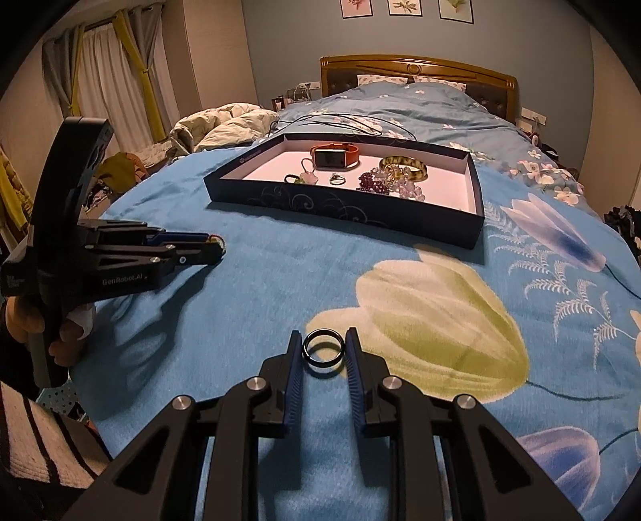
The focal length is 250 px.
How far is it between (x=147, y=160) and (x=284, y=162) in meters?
2.11

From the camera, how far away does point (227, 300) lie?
6.41 inches

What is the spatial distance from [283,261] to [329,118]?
0.71 meters

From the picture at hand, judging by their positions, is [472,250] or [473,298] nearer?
[473,298]

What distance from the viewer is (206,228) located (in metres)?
0.23

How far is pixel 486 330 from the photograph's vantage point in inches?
4.85

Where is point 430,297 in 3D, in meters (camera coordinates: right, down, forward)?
(0.070, 0.012, 0.147)

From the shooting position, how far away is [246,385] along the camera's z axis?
72 millimetres

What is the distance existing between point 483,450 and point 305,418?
8.5 cm

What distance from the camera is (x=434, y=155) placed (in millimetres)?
285

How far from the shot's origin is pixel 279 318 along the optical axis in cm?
14.9

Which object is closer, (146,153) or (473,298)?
(473,298)

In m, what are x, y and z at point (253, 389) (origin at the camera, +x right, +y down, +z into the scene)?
(-0.022, 0.036, 0.070)

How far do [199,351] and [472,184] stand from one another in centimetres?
29.8

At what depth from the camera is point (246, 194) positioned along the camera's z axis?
244 millimetres

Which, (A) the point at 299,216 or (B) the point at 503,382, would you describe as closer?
(B) the point at 503,382

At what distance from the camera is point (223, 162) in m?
0.37
